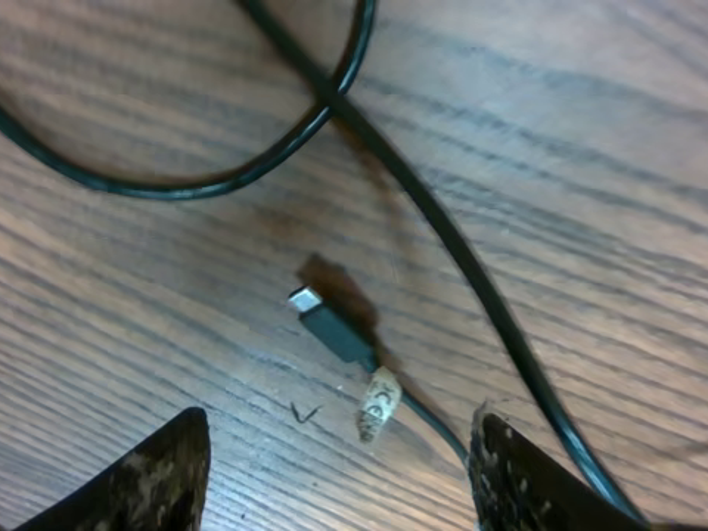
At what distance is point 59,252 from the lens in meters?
0.13

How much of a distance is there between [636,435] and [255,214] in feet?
0.46

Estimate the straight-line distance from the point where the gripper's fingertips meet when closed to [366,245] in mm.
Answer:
58

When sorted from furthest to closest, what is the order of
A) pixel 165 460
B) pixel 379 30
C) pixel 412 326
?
pixel 412 326, pixel 379 30, pixel 165 460

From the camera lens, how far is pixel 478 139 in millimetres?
131

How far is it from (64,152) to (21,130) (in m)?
0.01

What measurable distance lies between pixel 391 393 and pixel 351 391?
1.5 cm

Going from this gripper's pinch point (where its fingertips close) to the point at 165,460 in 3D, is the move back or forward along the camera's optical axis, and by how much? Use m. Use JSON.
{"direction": "back", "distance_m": 0.022}

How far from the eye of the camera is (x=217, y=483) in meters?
0.16

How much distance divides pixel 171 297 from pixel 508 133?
0.346 ft

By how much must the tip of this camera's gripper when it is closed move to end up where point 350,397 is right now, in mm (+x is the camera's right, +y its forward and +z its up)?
(2, 54, -7)

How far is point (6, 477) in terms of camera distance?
0.500 feet

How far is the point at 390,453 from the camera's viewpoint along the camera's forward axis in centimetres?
15.5

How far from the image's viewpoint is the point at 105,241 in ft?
0.44

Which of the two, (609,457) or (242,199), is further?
(609,457)

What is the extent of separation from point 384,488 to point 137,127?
134 mm

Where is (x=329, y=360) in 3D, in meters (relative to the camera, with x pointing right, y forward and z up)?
(-0.008, 0.146, -0.029)

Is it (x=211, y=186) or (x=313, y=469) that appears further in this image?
(x=313, y=469)

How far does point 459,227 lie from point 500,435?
69mm

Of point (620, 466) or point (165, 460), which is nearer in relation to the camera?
point (165, 460)

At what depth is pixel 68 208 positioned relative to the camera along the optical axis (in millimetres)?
131

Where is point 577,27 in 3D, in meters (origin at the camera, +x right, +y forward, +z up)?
(0.058, 0.125, 0.062)

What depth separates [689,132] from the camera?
133 mm

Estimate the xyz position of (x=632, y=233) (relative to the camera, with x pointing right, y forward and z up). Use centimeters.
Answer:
(8.0, 13.9, 0.9)

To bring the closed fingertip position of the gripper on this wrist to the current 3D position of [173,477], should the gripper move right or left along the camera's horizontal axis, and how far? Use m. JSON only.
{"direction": "left", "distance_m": 0.026}

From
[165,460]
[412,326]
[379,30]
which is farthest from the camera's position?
[412,326]

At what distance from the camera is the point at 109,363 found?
143 mm
